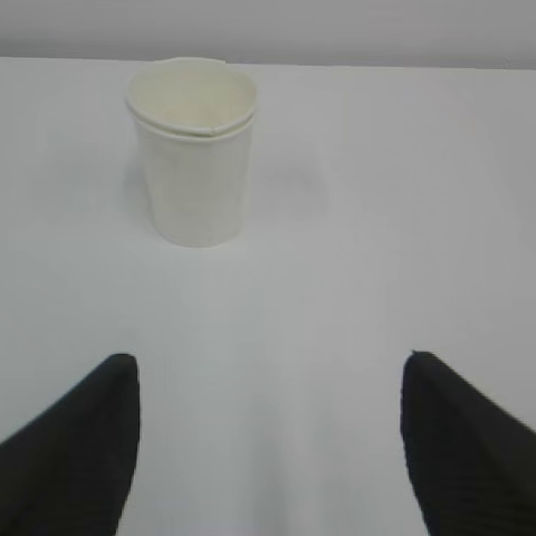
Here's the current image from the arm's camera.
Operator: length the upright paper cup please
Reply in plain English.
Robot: I'd guess 0.105 m.
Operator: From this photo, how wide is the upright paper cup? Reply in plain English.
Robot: Maybe 0.055 m.
